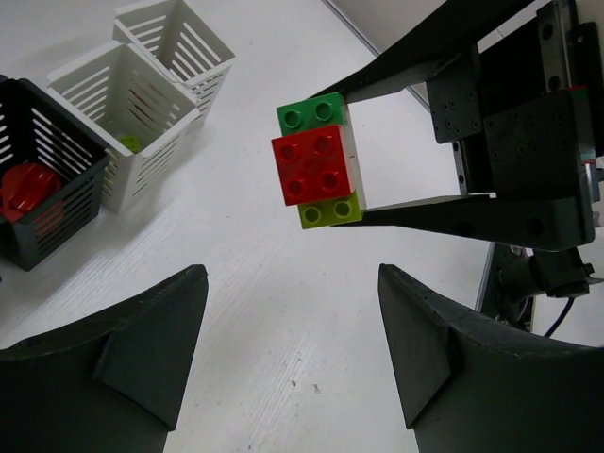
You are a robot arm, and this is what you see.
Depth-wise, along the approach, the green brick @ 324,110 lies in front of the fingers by 2.9 in.
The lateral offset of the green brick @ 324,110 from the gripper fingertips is 0.6 in to the right.
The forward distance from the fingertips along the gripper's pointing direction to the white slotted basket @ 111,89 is 8.9 in.
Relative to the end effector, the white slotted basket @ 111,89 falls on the left.
